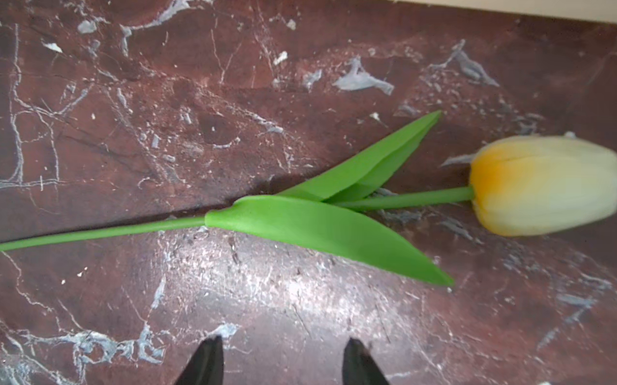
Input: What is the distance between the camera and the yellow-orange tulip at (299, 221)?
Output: 15 cm
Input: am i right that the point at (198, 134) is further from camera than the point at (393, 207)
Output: Yes
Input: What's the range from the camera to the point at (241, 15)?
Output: 16 cm
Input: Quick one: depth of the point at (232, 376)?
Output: 19 cm
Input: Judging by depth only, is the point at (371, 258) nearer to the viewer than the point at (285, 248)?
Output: Yes
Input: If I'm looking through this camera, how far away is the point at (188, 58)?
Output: 16 cm
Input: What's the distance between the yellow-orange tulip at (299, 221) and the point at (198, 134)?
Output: 7 cm
